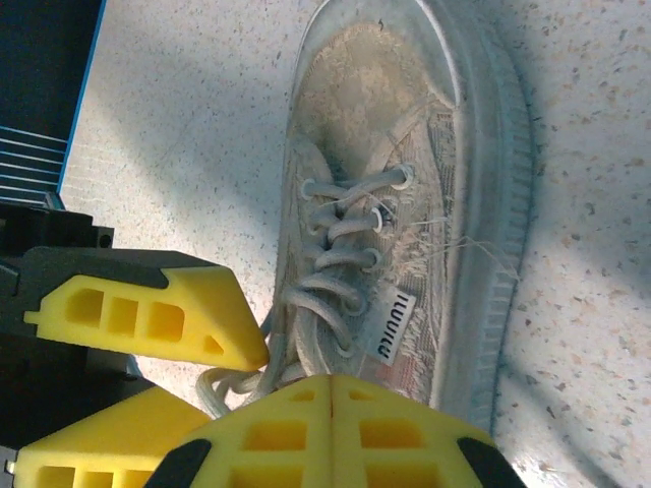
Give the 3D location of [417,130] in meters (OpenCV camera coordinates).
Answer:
(0.030, -0.040, 0.134)

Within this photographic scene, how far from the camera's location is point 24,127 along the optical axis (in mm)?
577

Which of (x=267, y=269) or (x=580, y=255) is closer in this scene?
(x=580, y=255)

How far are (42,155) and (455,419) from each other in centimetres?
73.1

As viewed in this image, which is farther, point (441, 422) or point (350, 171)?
point (350, 171)

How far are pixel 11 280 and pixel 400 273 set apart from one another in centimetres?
11.5

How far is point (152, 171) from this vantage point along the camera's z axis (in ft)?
1.237

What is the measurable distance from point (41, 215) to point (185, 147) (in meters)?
0.214

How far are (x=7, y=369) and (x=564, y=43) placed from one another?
0.721 ft

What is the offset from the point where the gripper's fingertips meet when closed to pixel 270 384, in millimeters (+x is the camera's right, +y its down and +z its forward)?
(-20, 11, 40)

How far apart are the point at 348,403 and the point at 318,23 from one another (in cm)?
15.0

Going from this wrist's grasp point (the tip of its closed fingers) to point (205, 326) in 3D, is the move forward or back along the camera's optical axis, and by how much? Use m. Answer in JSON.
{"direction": "forward", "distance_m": 0.020}

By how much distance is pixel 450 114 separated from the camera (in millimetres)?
129

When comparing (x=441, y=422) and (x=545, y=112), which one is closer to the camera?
(x=441, y=422)

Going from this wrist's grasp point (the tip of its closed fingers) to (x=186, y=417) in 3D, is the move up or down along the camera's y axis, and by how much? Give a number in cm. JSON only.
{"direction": "down", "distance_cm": 2.5}

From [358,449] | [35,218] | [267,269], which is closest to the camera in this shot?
[358,449]

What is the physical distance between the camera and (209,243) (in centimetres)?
30.2

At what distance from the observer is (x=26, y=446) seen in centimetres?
11.1

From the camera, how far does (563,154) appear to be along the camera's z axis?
14.5cm

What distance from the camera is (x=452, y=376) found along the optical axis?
0.130m

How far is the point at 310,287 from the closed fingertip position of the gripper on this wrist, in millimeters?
44

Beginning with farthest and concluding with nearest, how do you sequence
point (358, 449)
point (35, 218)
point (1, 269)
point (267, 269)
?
point (267, 269), point (35, 218), point (1, 269), point (358, 449)

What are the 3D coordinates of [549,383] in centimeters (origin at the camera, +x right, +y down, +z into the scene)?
(8.1, 4.9, 14.3)

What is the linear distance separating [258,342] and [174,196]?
0.843ft

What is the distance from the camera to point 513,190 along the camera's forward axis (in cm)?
13.7

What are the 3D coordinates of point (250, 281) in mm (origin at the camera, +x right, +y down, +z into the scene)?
(-50, 22, 264)

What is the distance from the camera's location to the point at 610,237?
133mm
